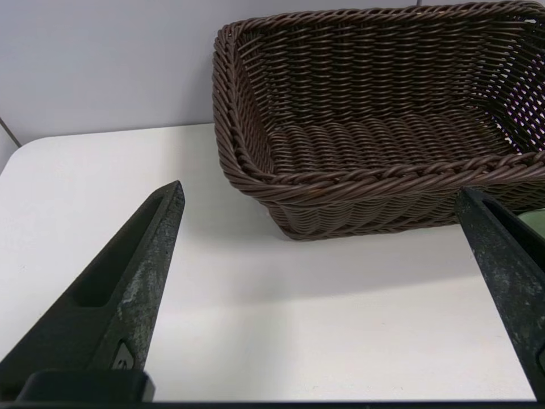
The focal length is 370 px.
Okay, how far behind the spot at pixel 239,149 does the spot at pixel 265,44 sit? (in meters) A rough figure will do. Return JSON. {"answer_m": 0.10}
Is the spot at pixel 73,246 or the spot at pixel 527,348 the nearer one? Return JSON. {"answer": "spot at pixel 527,348"}
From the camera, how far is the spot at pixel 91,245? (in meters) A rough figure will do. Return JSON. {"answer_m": 0.30}
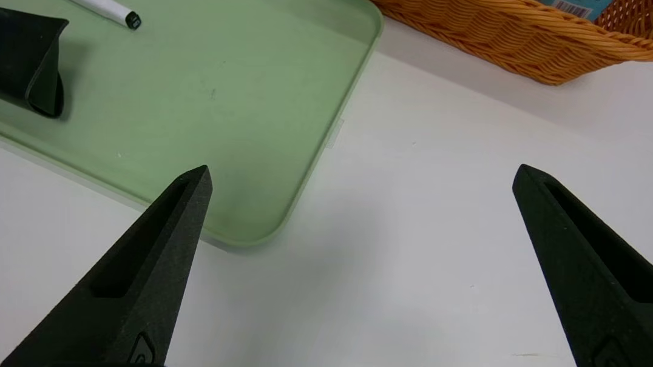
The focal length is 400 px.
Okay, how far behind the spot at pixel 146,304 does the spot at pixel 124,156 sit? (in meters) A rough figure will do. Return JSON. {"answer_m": 0.23}
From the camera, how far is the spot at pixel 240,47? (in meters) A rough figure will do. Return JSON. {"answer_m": 0.36}
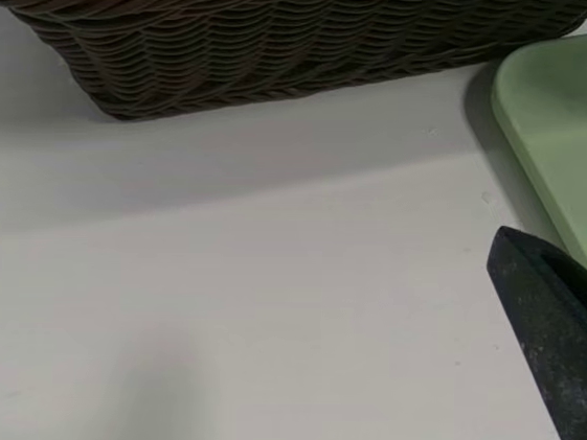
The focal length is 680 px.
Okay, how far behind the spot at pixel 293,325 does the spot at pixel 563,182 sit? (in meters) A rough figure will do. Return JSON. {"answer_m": 0.05}
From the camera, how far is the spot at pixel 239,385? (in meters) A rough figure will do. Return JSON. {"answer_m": 0.24}
